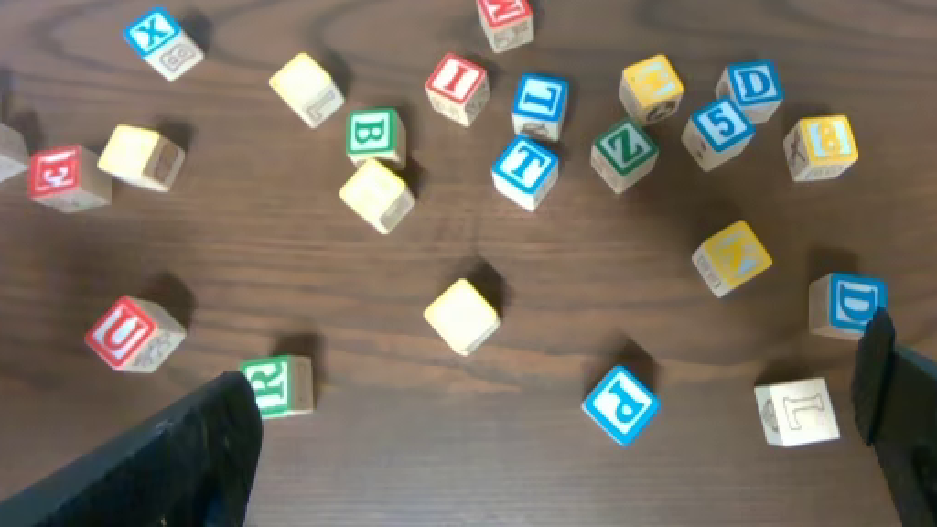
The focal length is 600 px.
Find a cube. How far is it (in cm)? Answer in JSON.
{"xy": [161, 43], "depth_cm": 39.2}
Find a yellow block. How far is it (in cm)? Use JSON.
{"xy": [460, 315], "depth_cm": 32.8}
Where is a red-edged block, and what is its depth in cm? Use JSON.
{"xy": [460, 81], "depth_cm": 37.7}
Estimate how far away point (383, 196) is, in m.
0.353
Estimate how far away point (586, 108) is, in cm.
40.4
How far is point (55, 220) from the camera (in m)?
0.382
